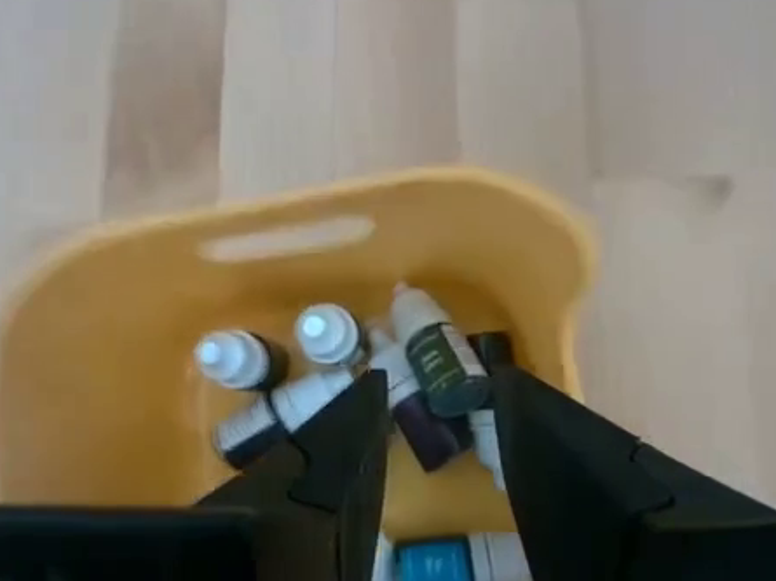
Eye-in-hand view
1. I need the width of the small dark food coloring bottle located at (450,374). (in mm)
17 millimeters.
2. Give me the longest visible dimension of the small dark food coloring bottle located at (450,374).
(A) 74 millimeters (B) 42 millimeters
(B) 42 millimeters
